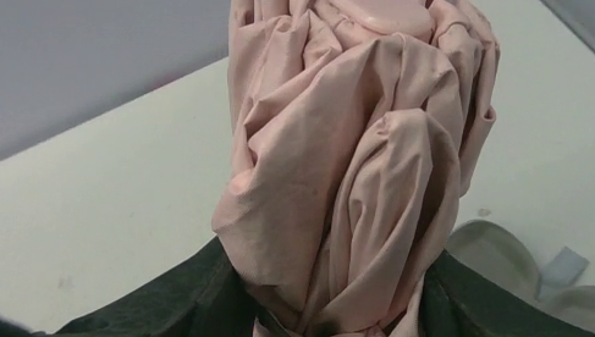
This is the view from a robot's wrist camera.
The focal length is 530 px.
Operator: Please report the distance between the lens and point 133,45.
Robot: Approx. 71.3 cm.
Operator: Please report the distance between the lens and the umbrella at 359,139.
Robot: Approx. 9.3 cm.
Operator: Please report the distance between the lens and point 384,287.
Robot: Approx. 9.6 cm.
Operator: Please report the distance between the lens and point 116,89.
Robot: Approx. 75.9 cm.
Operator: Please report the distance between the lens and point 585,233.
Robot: Approx. 42.0 cm.
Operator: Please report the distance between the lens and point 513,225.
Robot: Approx. 44.7 cm.
